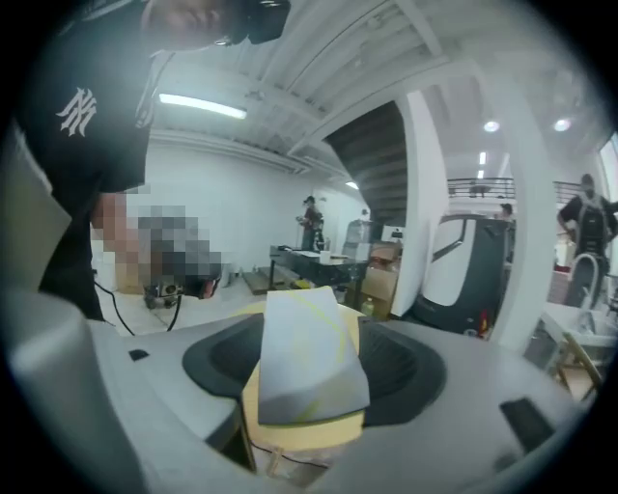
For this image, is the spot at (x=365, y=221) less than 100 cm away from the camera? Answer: no
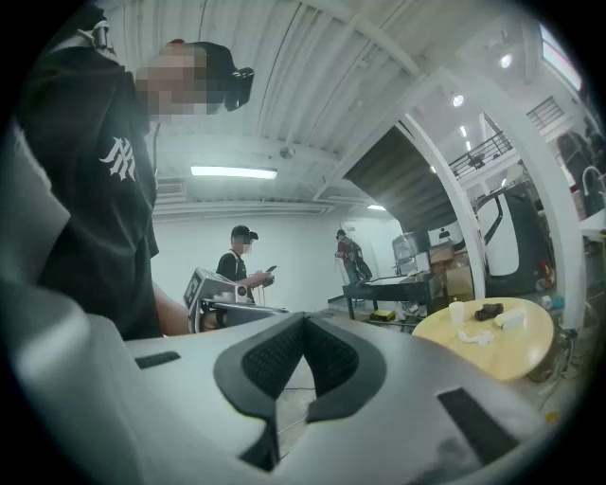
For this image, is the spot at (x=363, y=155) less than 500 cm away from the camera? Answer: yes
